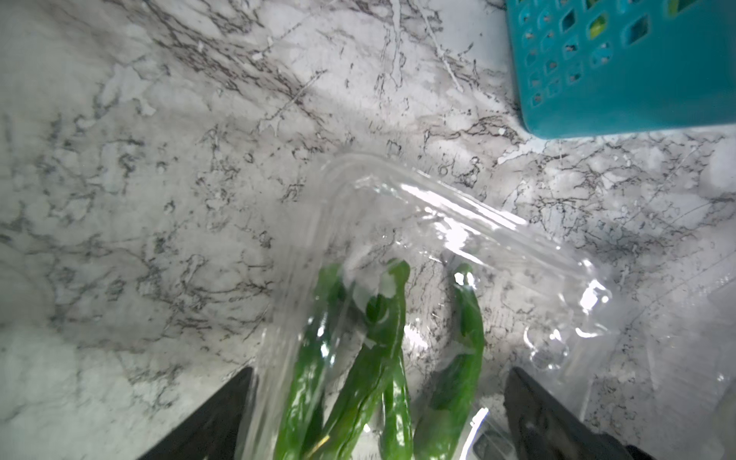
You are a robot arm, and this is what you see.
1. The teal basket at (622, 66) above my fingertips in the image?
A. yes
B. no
A.
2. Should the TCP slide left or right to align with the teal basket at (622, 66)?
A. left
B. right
B.
